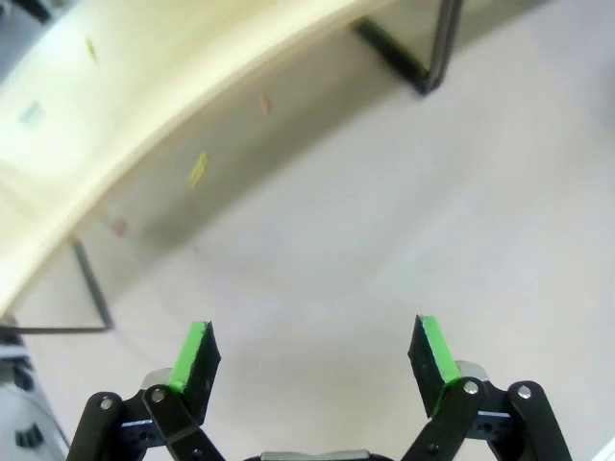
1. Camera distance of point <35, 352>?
0.35 metres
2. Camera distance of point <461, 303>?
0.28 metres
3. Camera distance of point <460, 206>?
0.29 metres
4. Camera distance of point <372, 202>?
0.30 metres
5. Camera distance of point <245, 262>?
0.32 metres
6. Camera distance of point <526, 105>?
0.29 metres
